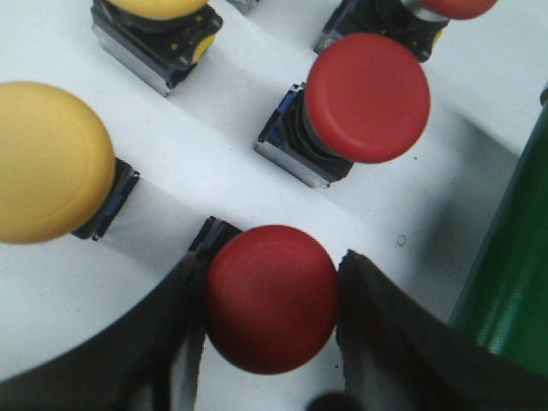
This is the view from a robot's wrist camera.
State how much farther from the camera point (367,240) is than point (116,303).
That's about 3.1 centimeters.
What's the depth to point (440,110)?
21.6 centimeters.
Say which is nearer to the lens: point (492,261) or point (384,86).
The closer one is point (384,86).
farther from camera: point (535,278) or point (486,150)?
Point (486,150), by depth.
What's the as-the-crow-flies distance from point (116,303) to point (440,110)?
Just about 17.7 centimeters.
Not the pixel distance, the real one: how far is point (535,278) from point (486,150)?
I get 10.0 centimeters.
